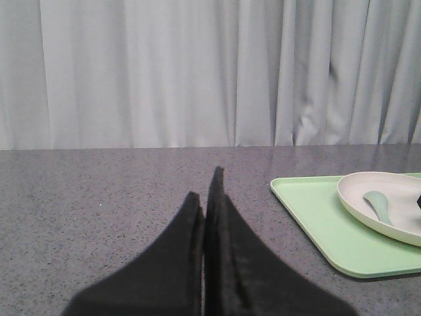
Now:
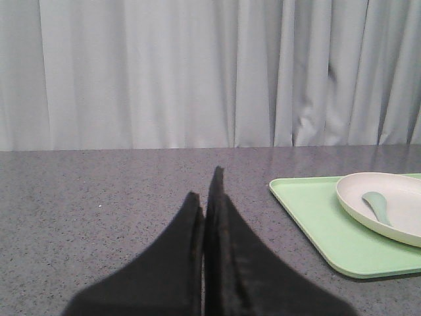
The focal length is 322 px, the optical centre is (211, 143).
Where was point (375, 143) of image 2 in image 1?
[376, 143]
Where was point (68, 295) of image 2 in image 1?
[68, 295]
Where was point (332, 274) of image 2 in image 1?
[333, 273]
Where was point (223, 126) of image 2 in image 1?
[224, 125]
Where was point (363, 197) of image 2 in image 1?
[364, 197]
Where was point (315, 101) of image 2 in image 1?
[316, 100]
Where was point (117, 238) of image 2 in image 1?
[117, 237]
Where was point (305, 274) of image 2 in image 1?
[306, 273]
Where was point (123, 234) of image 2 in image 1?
[124, 233]
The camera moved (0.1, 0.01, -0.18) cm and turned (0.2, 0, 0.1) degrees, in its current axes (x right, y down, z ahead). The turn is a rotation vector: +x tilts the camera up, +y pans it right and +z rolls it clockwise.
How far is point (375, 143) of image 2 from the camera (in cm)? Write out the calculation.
Same point in image 1: (376, 143)
Lens distortion: small
Without the rotation = (376, 143) rotated by (-0.2, 0, -0.1) degrees = (376, 144)
Shift in x = 376 - 375 = 1 px, too small to triangulate
Depth by eye ~ 92.9 cm
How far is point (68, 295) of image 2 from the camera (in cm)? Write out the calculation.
Same point in image 1: (68, 295)
Lens distortion: small
Without the rotation = (68, 295) rotated by (-0.2, 0, -0.1) degrees = (68, 297)
Shift in y = 297 - 295 = 2 px, too small to triangulate
Depth by eye ~ 34.9 cm
